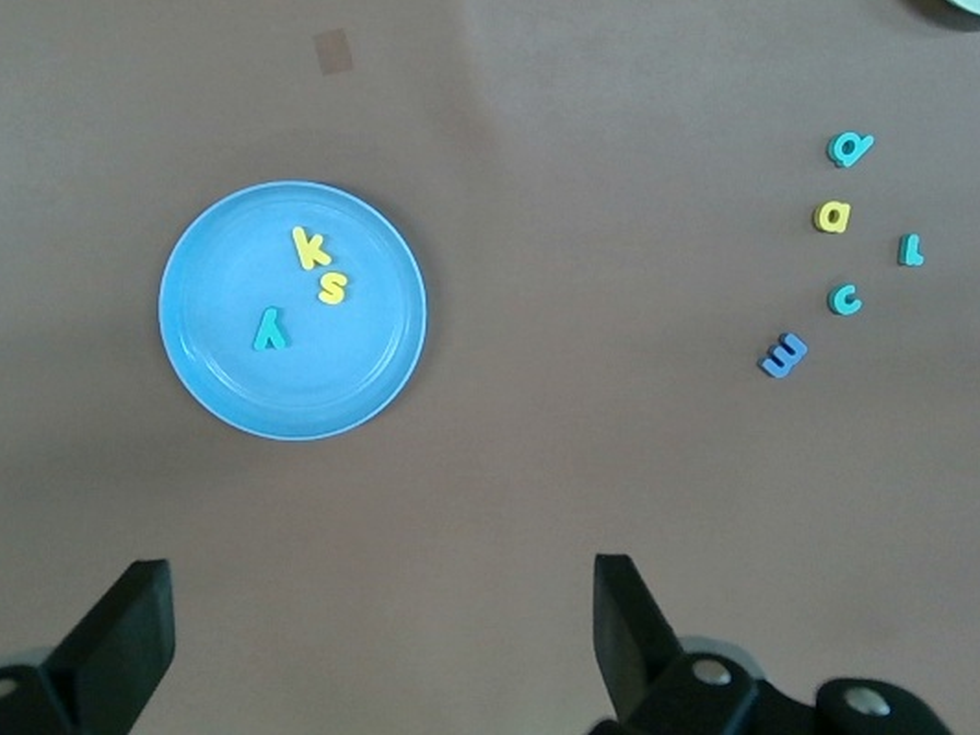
[request] Is more or less of the yellow letter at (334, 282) found on the photo's left half than on its right half?
[reply] more
[request] Would the blue plate at (291, 352) get closer to the centre if the camera's view shifted right?
[reply] no
[request] Suppose two grippers wait at opposite side edges of the image. Which one, left or right, has the shorter reach to the blue plate at (291, 352)?
[reply] left
[request] Would the yellow letter survive a crop that discards the left half of the image?
[reply] no
